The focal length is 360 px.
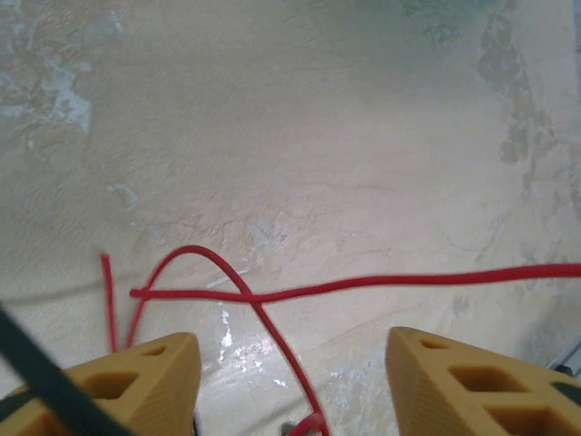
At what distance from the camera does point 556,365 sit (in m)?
0.401

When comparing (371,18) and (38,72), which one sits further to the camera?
(371,18)

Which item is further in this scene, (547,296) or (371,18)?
(547,296)

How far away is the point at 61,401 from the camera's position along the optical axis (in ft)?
0.199

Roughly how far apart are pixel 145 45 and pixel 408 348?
168 millimetres

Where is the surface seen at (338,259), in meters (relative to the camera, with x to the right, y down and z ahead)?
(0.033, 0.028, 0.227)

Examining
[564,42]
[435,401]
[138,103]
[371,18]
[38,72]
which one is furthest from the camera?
[564,42]

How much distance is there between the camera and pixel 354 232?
23.5cm

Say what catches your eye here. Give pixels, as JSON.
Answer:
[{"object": "red cable", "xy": [272, 327]}]

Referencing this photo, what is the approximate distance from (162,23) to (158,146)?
60 mm

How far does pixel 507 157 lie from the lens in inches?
13.69

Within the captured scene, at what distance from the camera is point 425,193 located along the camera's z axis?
0.904ft

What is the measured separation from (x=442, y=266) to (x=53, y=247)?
266 mm

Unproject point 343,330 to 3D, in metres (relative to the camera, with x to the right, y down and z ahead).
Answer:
(0.037, 0.074, 0.228)

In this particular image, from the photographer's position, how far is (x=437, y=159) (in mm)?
285

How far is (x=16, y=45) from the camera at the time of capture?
139mm

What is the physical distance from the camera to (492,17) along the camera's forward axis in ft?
1.103

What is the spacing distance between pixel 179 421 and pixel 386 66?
9.95 inches
